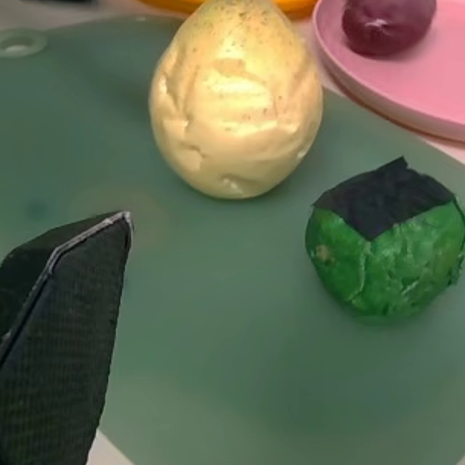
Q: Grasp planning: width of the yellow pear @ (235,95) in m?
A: 0.068 metres.
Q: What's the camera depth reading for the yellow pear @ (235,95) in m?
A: 0.221 metres.
